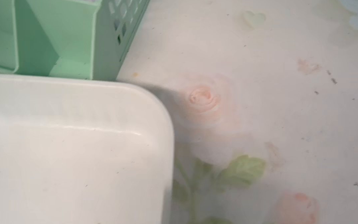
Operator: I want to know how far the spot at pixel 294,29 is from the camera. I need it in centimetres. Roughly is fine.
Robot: Somewhere near 34 centimetres.
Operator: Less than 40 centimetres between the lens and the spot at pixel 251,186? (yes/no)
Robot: yes
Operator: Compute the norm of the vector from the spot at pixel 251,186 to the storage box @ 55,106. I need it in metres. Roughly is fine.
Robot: My estimate is 0.22 metres.
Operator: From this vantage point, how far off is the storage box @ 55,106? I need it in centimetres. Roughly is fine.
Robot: 23 centimetres, roughly.
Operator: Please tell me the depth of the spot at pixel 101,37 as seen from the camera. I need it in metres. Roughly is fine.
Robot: I'd estimate 0.22 metres.
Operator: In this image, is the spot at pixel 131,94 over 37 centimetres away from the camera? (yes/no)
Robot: no
